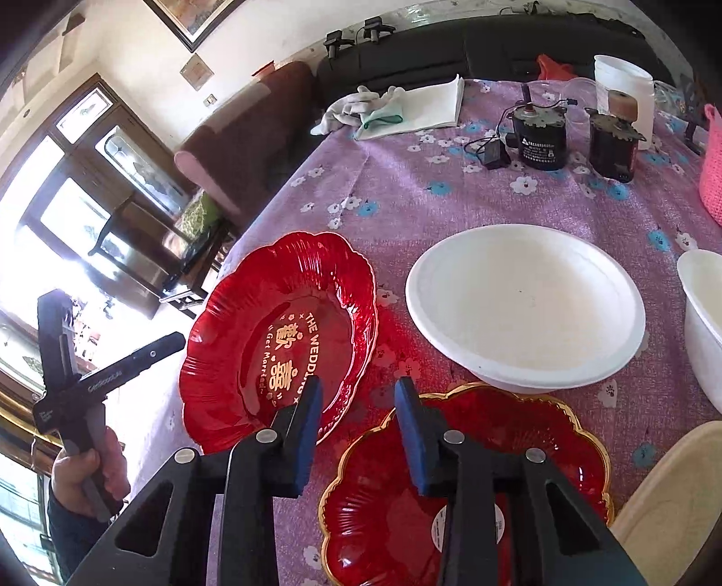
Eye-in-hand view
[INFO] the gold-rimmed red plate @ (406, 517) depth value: 134 millimetres
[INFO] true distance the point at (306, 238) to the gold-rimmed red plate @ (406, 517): 226 millimetres
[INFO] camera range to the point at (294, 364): 229 millimetres
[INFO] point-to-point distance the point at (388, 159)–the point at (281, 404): 313 millimetres
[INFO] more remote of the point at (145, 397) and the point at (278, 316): The point at (145, 397)
